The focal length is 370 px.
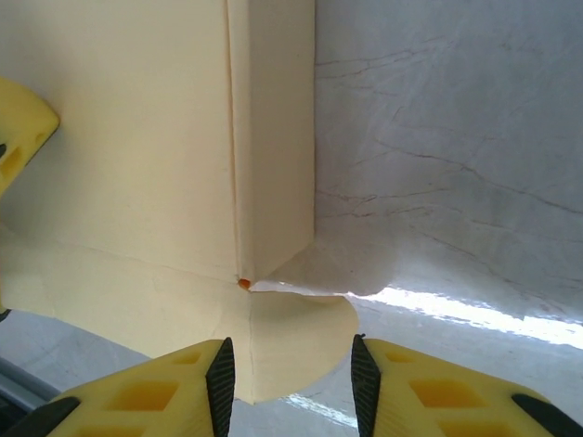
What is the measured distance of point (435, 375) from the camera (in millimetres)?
70

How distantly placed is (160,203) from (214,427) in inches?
2.65

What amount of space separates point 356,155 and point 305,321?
56 millimetres

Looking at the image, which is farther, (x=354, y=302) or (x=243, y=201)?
(x=354, y=302)

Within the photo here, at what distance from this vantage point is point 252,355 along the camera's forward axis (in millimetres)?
108

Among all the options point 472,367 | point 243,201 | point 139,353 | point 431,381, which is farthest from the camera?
point 139,353

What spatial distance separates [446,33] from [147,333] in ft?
0.457

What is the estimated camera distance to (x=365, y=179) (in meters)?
0.122

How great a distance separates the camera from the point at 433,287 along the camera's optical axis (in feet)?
0.394

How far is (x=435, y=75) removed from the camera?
105 millimetres

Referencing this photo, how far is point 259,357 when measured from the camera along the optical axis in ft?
0.355

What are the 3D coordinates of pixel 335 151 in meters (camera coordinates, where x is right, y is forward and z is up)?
(0.015, 0.124, 0.023)

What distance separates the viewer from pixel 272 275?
15.1 cm

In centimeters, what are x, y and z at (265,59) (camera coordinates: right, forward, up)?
(-0.7, 9.7, 4.3)

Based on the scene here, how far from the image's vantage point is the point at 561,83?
9.2 centimetres

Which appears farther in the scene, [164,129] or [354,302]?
[354,302]

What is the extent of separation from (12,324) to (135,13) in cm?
29.4

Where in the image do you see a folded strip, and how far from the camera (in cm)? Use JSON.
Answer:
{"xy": [272, 135], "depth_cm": 10.5}
